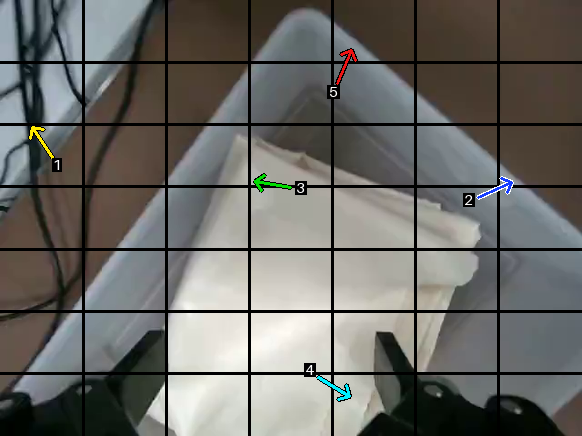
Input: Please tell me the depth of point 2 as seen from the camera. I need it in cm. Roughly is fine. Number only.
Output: 18
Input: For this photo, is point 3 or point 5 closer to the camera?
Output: point 5
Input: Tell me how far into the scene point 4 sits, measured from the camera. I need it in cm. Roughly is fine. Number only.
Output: 23
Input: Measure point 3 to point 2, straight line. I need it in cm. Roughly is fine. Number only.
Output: 14
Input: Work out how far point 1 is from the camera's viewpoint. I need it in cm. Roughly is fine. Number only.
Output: 31
